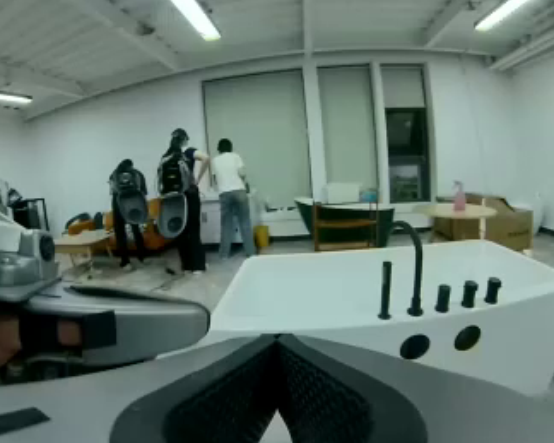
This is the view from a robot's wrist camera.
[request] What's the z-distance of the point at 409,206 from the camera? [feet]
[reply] 11.3
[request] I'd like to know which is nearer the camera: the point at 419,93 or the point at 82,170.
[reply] point at 419,93
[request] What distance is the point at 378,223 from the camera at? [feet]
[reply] 9.2
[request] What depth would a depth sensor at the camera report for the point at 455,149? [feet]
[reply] 10.2
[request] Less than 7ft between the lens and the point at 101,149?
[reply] No
